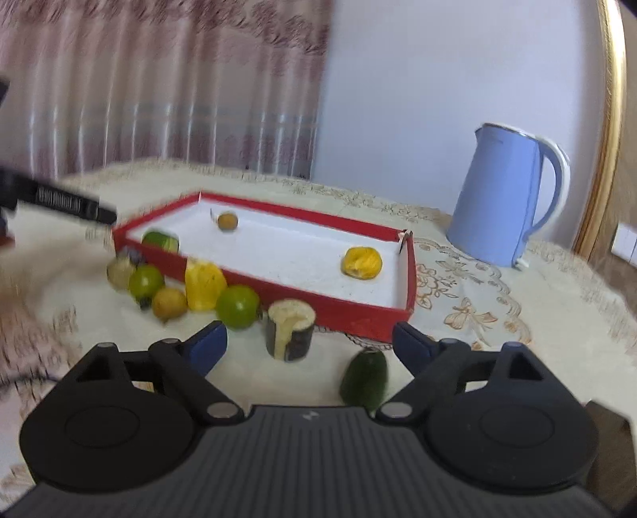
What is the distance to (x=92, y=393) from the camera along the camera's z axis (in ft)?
0.168

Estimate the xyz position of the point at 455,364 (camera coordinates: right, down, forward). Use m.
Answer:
(0.042, 0.032, 0.074)

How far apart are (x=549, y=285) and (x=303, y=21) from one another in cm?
139.7

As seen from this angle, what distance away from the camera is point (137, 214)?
0.411 meters

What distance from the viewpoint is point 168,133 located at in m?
0.939

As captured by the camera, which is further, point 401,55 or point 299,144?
point 299,144

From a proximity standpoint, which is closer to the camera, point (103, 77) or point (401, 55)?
point (103, 77)

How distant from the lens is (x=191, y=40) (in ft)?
2.773

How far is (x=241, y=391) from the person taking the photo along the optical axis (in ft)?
0.566

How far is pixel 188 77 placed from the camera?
3.010 feet

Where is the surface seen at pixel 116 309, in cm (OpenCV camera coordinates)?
(-16.7, 4.9, 21.4)

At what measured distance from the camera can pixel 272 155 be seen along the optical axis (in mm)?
1345

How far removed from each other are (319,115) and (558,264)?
4.051 ft

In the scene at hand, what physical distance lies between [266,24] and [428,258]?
1.201m

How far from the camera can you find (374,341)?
236 mm

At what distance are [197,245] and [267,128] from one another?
1.086m

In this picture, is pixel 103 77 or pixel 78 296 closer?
pixel 78 296
